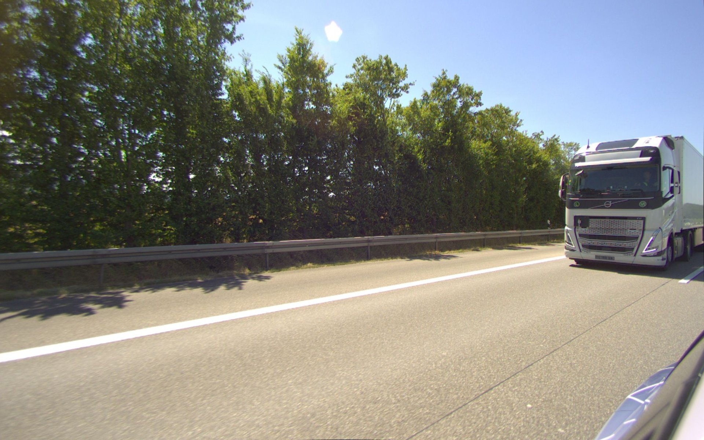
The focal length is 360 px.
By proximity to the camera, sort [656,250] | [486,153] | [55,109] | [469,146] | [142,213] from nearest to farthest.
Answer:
[55,109] → [656,250] → [142,213] → [469,146] → [486,153]

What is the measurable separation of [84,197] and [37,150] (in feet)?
8.96

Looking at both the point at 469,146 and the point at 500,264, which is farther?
the point at 469,146

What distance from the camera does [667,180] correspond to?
987cm

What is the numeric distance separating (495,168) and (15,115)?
912 inches

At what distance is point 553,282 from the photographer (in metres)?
8.09

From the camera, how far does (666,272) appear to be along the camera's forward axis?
9.66m

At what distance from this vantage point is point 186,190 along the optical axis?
37.5 feet

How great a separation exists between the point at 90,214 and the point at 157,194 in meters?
1.77

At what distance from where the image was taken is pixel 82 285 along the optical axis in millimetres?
7441

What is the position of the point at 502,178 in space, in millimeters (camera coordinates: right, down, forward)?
(10654, -2460, 24913)

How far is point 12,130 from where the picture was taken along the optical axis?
9556 mm

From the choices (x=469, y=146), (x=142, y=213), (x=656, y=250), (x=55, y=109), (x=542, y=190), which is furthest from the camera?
(x=542, y=190)

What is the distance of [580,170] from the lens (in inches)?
455

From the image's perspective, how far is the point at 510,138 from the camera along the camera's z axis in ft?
81.8

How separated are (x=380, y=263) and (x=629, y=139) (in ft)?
27.0

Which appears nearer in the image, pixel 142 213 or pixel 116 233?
pixel 116 233

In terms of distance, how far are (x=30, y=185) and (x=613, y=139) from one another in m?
16.3

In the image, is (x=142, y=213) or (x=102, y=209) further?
(x=142, y=213)

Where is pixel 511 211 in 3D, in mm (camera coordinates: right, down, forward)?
(11734, -297, 26013)

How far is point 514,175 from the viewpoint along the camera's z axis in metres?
25.7

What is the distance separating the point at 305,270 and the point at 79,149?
6939 millimetres

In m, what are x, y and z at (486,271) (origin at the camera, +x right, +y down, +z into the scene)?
(3.73, 1.43, 9.75)
